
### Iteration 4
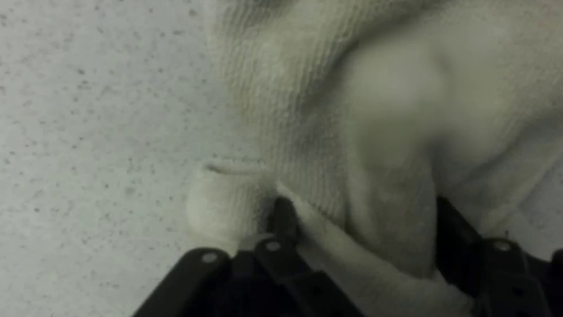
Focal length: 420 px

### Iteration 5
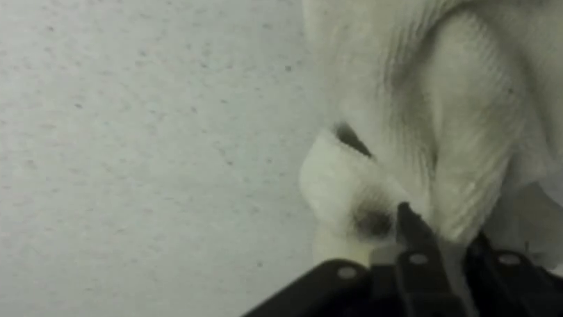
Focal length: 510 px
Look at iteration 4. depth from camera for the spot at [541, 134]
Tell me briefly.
14.9 cm.
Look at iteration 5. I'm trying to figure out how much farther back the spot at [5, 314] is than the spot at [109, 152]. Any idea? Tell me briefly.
Around 11.6 cm deeper.
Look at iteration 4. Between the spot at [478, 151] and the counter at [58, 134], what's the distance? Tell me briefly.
Approximately 15.5 cm.
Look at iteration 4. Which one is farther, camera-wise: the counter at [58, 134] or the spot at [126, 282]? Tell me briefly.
The spot at [126, 282], it's more distant.
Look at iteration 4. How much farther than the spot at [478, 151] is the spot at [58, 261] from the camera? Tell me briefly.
Around 4.2 cm, I think.
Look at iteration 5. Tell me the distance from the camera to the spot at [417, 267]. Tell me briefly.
That's 12.1 cm.
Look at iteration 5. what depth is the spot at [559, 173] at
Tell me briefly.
Looks like 22.8 cm.
